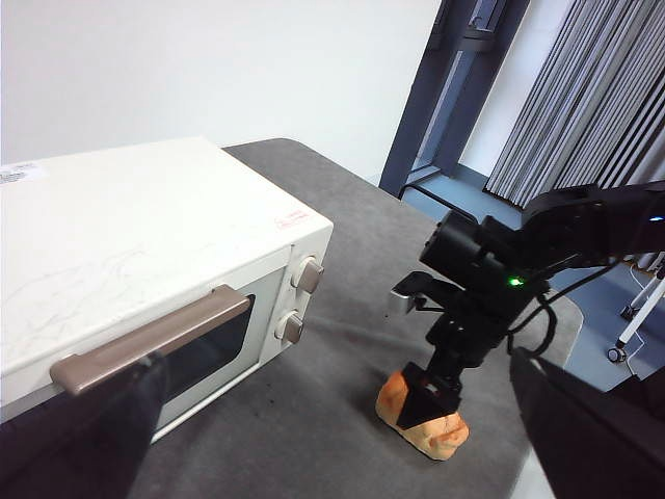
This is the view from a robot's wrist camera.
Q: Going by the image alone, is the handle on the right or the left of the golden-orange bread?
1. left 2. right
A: 1. left
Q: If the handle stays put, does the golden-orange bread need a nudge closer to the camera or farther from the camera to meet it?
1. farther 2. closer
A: 2. closer
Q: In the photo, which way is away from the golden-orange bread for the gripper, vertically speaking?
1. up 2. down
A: 1. up
